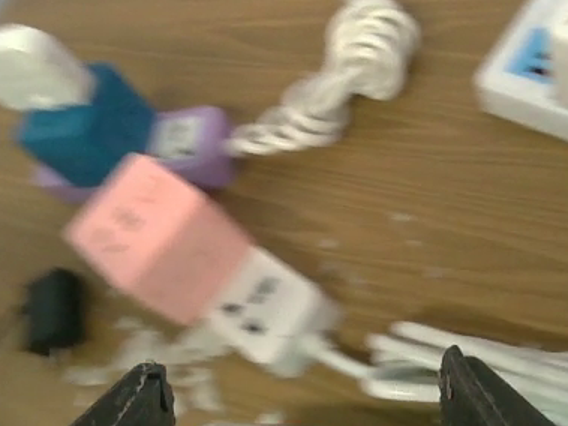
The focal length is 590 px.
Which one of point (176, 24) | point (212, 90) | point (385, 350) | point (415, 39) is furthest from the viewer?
point (176, 24)

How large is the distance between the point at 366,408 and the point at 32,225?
0.314 m

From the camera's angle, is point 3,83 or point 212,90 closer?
point 3,83

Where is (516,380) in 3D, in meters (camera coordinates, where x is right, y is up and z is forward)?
(0.096, -0.069, 0.241)

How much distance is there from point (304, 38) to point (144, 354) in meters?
0.252

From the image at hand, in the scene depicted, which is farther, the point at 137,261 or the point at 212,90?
the point at 212,90

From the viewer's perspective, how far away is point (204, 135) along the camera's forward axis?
0.391m

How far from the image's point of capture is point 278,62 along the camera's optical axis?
0.438 meters

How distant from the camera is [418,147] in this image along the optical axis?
35.1cm

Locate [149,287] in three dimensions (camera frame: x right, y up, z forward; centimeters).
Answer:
(-6.5, -3.6, 28.6)

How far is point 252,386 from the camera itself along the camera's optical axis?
32.8cm

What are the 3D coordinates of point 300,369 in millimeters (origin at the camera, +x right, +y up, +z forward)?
(9, -84, 317)

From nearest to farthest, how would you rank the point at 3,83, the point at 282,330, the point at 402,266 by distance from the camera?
the point at 282,330, the point at 402,266, the point at 3,83

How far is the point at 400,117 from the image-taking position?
367 mm

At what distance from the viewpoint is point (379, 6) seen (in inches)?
14.33

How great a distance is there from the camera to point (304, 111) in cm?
35.8

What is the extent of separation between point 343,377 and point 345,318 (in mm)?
31

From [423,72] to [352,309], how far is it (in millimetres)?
162

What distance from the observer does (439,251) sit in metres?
0.316

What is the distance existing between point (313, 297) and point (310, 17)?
0.793 feet

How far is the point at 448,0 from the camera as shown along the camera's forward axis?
39.4 centimetres

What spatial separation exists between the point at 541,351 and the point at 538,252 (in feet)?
0.164

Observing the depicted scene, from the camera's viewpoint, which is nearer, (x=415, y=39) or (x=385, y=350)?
(x=385, y=350)
